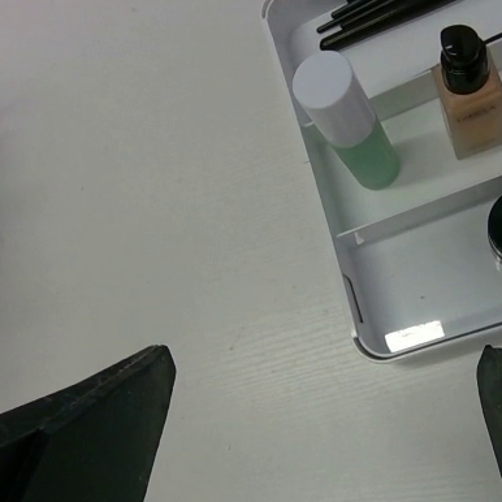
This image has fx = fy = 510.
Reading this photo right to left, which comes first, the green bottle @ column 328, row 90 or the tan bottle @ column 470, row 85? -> the tan bottle
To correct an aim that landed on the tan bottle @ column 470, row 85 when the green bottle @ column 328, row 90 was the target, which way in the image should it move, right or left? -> left
